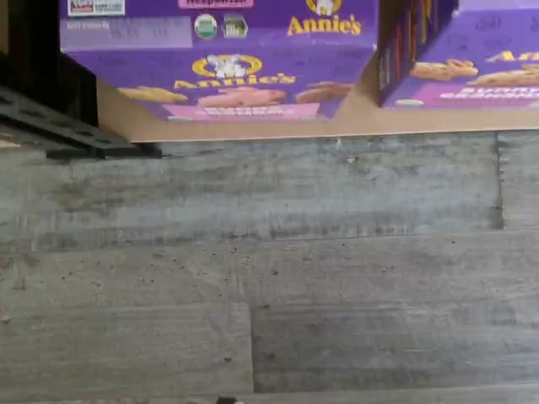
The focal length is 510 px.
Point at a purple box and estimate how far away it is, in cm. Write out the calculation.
Location: (195, 59)
Opposite edges: (77, 60), (368, 60)
Span in pixels = 368 − 77 = 291 px
Physical span ≈ 13.4 cm
Depth = focal length × physical span ÷ span in pixels = 510 × 13.4 ÷ 291 = 23.5 cm
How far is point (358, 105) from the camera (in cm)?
41.5
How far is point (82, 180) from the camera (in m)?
0.498
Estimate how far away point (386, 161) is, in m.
0.484
